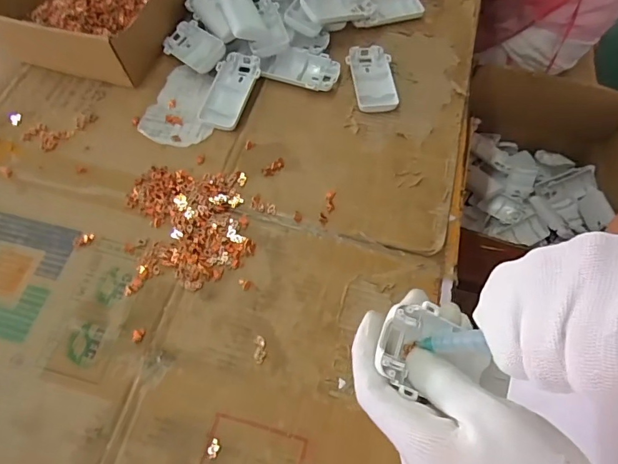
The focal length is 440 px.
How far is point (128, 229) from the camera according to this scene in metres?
0.43

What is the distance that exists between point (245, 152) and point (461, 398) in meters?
0.33

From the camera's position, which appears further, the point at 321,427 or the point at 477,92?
the point at 477,92

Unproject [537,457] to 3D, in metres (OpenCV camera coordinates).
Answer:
(0.105, 0.103, 0.203)

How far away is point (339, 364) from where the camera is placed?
0.38 m

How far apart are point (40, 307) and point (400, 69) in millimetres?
457

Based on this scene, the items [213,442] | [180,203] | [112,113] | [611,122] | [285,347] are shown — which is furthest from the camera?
[611,122]

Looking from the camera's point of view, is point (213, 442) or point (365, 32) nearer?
point (213, 442)

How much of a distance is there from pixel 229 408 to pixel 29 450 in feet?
0.52

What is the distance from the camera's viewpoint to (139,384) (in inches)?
14.67

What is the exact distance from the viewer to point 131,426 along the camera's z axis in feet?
1.18

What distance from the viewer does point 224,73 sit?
0.50 metres

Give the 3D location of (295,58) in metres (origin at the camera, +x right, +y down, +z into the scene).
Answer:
(-0.015, -0.201, 0.512)

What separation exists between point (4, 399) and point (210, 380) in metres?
0.17

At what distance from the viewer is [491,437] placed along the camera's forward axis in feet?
0.68

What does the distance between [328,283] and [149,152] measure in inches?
9.57

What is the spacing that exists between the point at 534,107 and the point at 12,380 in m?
0.81

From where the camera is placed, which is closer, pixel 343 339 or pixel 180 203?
pixel 343 339

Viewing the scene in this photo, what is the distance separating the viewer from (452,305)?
0.27 m

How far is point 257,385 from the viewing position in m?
0.37

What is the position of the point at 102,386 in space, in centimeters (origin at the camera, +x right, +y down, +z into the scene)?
(-17.3, 13.0, 37.1)

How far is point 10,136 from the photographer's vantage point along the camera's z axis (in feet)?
1.62

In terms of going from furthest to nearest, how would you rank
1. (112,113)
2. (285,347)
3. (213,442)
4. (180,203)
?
(112,113), (180,203), (285,347), (213,442)
